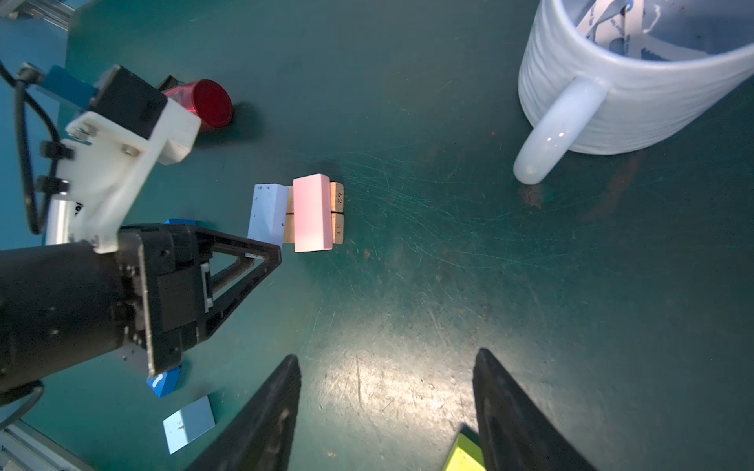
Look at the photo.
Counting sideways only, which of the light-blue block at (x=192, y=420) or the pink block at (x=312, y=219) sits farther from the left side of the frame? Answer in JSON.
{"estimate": "the pink block"}

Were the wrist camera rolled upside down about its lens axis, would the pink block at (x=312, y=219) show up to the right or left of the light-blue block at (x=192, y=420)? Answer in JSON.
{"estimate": "left"}

